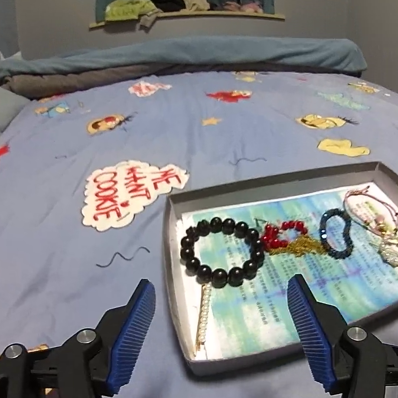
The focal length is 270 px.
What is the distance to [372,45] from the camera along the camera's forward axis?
1.62 m

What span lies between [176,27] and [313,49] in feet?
4.32

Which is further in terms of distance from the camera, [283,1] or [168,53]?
[283,1]

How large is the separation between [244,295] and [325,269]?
0.278 feet

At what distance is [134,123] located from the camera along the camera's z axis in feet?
1.90

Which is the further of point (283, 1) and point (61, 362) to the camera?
point (283, 1)

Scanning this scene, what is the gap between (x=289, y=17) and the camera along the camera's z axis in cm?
186.7

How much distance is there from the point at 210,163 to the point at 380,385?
378mm

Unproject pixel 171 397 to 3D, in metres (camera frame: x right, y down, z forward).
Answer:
(-0.023, 0.139, 0.150)

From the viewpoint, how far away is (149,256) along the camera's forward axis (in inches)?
10.37

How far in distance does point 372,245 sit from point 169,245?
21.5 centimetres

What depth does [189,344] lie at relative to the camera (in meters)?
0.18

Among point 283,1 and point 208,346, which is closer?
point 208,346

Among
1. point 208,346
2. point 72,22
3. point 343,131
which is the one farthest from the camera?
point 72,22

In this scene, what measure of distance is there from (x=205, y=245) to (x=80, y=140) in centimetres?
40.7

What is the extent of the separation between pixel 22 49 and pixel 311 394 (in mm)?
2624

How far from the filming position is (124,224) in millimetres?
305

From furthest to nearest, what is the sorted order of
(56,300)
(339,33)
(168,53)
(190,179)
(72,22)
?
(339,33) → (72,22) → (168,53) → (190,179) → (56,300)

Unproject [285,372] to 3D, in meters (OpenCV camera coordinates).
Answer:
(0.061, 0.126, 0.157)

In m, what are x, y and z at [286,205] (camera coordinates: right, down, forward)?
(0.105, 0.007, 0.309)

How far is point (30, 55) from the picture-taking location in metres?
1.70

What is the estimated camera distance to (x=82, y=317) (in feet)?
0.68

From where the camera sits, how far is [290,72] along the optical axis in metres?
1.02
